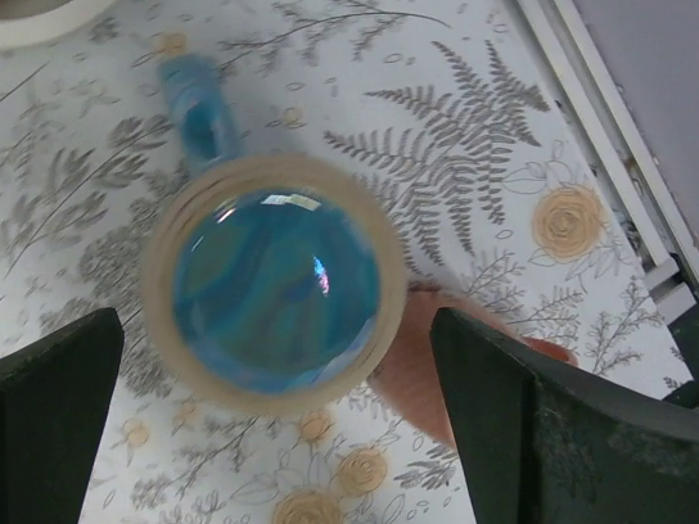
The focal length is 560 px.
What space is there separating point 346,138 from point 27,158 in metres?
0.15

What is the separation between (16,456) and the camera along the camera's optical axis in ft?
0.28

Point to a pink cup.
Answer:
[429,364]

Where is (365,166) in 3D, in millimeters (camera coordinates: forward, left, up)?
(286, -7, 49)

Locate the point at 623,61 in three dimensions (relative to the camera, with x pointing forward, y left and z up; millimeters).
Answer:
(335, -155, 115)

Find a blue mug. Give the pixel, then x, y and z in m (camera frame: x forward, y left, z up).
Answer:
(274, 283), at (0.164, 0.023, -0.006)

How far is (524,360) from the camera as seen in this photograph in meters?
0.11

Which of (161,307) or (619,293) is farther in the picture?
(619,293)

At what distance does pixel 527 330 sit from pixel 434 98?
137mm

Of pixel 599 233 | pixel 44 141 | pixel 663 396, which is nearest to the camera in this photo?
pixel 44 141

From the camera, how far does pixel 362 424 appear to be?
0.31m

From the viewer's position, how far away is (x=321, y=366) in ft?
0.56

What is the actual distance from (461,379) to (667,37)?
274 mm

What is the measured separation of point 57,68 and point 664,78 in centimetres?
32.3

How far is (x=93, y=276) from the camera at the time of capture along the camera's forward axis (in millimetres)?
260

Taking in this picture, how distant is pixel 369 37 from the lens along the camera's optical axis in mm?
278

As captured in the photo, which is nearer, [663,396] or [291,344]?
[291,344]

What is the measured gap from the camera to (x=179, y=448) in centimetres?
28.3

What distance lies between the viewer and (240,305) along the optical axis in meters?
0.16
